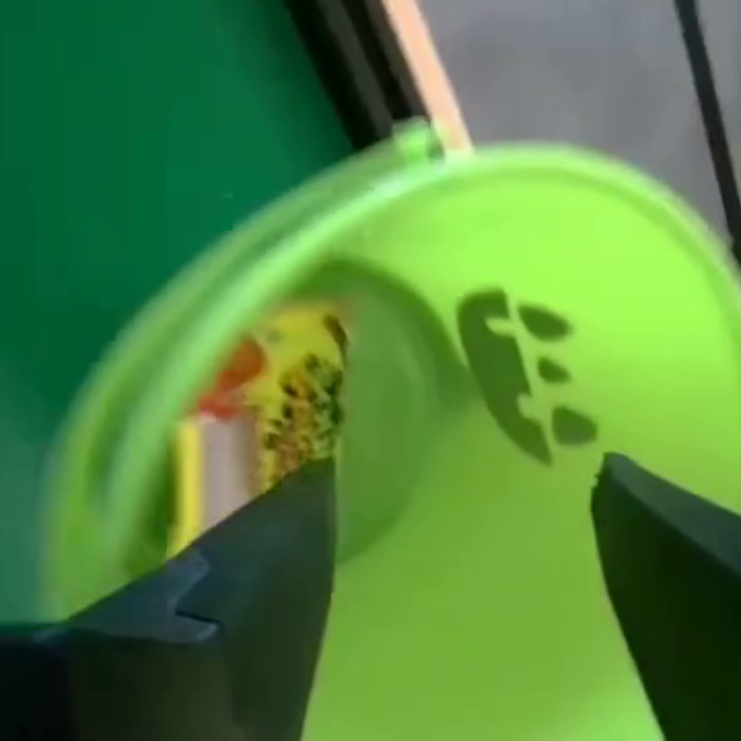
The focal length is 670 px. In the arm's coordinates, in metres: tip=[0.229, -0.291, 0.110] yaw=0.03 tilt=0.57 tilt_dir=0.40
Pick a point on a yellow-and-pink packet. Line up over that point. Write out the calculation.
Yellow-and-pink packet: at (272, 412)
Where the gripper would land: (291, 398)
Offset right in the picture ≈ -0.007 m
Offset up in the picture ≈ -0.002 m
Picture right, in the arm's axes = (cos(yaw), sin(yaw)) = (cos(0.03), sin(0.03)) = (1.000, 0.030)
Picture up, in the arm's axes = (-sin(yaw), cos(yaw)) = (-0.030, 1.000)
Move = offset right * picture right + offset up * picture up = -0.007 * (1.000, 0.030) + (-0.002) * (-0.030, 1.000) = (-0.007, -0.002) m
Goal = tip + move = (0.229, -0.291) + (-0.007, -0.002) = (0.222, -0.293) m
Length of the move = sqrt((-0.007)^2 + (-0.002)^2) = 0.007 m
Already lined up (within 0.02 m)? 0.007 < 0.02, so yes
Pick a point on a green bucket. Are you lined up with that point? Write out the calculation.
Green bucket: at (667, 268)
Where the gripper would land: (291, 398)
Offset right in the picture ≈ 0.051 m
Offset up in the picture ≈ 0.035 m
Picture right, in the arm's axes = (cos(yaw), sin(yaw)) = (cos(0.03), sin(0.03)) = (1.000, 0.030)
Picture up, in the arm's axes = (-sin(yaw), cos(yaw)) = (-0.030, 1.000)
Move = offset right * picture right + offset up * picture up = 0.051 * (1.000, 0.030) + 0.035 * (-0.030, 1.000) = (0.050, 0.037) m
Goal = tip + move = (0.229, -0.291) + (0.050, 0.037) = (0.279, -0.254) m
Length of the move = sqrt(0.050^2 + 0.037^2) = 0.062 m
Lined up (within 0.02 m)? 0.062 >= 0.02, so no
